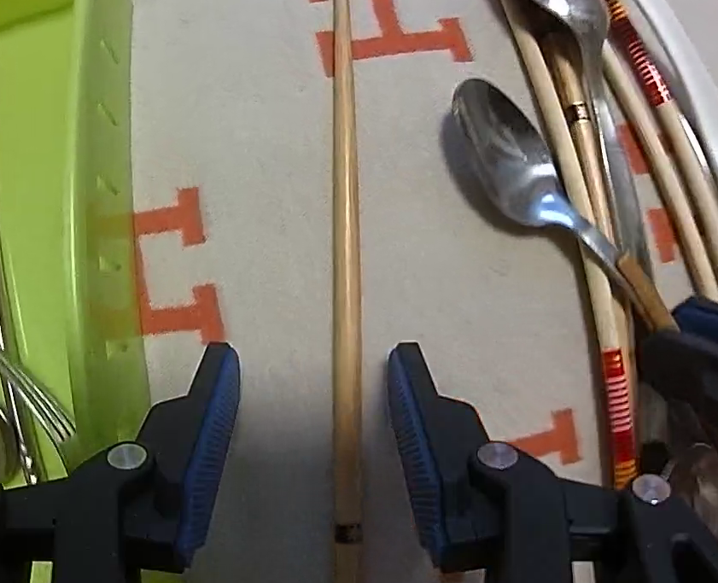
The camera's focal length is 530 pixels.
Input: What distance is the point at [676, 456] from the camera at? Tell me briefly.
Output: The camera sees the point at [676, 456] at a depth of 13.1 cm.
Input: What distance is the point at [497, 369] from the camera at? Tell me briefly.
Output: The camera sees the point at [497, 369] at a depth of 13.8 cm.
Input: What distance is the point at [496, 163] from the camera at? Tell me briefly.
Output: The camera sees the point at [496, 163] at a depth of 13.3 cm.
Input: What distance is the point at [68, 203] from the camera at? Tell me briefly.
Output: The camera sees the point at [68, 203] at a depth of 9.3 cm.
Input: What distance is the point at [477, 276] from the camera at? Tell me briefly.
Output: The camera sees the point at [477, 276] at a depth of 14.1 cm.
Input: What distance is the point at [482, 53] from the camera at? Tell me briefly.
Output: The camera sees the point at [482, 53] at a depth of 14.7 cm.
